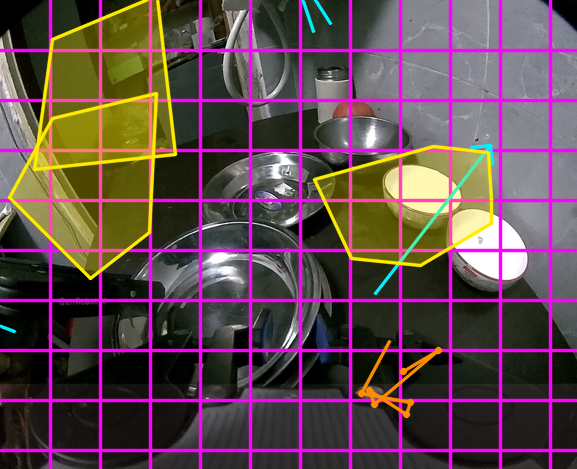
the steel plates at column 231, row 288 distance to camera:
21.1cm
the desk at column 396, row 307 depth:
20.8cm
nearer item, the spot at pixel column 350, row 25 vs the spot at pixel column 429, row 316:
The spot at pixel column 429, row 316
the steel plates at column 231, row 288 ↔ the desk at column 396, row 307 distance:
13.8cm
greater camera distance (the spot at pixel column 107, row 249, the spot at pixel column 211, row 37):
The spot at pixel column 211, row 37
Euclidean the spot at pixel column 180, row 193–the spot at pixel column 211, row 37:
171.2cm
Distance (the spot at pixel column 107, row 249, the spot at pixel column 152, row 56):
180.7cm
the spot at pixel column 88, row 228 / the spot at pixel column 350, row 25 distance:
102.6cm
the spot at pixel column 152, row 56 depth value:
129.1cm
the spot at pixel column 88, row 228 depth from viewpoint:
78.4cm
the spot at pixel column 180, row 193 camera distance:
36.7cm
